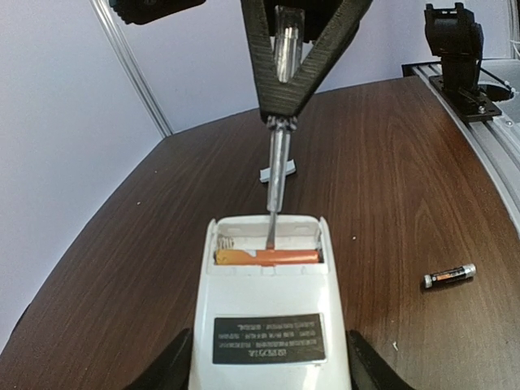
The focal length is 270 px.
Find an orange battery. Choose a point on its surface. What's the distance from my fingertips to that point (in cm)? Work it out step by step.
Where the fingertips would meet: at (269, 344), depth ≈ 9.3 cm
Orange battery: at (271, 257), depth ≈ 10.9 cm
Forward = object depth − fingertip depth = 10.9 − 9.3 = 1.6 cm
Right of the fingertips ≈ 0.1 cm
Down from the fingertips ≈ -3.1 cm
Straight-line distance = √(forward² + right² + down²) = √(1.6² + 0.1² + (-3.1)²) = 3.5 cm
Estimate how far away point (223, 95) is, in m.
0.700
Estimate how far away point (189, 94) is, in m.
0.719
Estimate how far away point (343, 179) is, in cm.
31.1
